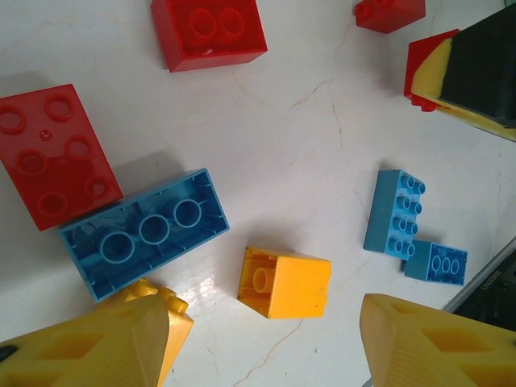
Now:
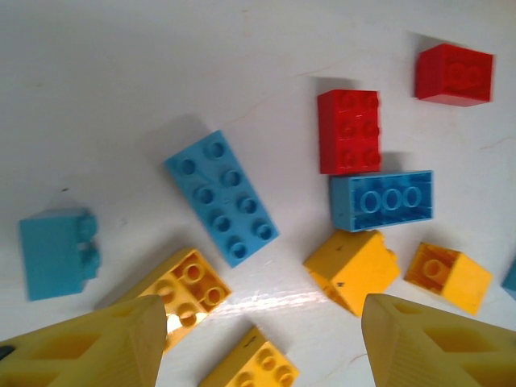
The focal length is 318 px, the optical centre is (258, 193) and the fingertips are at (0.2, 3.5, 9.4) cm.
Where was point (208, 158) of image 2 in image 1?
out of view
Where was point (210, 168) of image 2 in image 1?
out of view
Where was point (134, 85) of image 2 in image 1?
out of view
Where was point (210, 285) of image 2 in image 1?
out of view
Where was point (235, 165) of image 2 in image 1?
out of view
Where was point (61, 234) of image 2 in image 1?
out of view
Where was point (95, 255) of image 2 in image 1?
out of view
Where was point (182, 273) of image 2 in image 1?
out of view
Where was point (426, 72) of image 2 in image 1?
[162, 32]
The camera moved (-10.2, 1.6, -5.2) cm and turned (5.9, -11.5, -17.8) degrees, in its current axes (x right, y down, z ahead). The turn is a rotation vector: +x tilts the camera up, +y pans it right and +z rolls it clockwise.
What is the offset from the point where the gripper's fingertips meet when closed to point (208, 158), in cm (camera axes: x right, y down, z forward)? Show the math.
In image 1: out of view, so can't triangulate
Depth ≈ 15.1 cm
Right of the camera = (x − centre x) × depth ÷ focal length = (208 − 258) × 15.1 ÷ 318 = -2.4 cm
Down from the camera = (y − centre y) × depth ÷ focal length = (158 − 193) × 15.1 ÷ 318 = -1.7 cm
From the fingertips = (right, down, depth) − fingertips = (-2.4, -1.7, 15.1) − (0.2, 3.5, 9.4) = (-2.6, -5.2, 5.7) cm
Would the fingertips close on that exact spot? no
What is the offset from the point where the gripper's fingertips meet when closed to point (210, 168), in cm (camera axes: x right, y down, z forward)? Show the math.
In image 1: out of view, so can't triangulate
Depth ≈ 15.3 cm
Right of the camera = (x − centre x) × depth ÷ focal length = (210 − 258) × 15.3 ÷ 318 = -2.3 cm
Down from the camera = (y − centre y) × depth ÷ focal length = (168 − 193) × 15.3 ÷ 318 = -1.2 cm
From the fingertips = (right, down, depth) − fingertips = (-2.3, -1.2, 15.3) − (0.2, 3.5, 9.4) = (-2.5, -4.7, 5.9) cm
Would the fingertips close on that exact spot? no
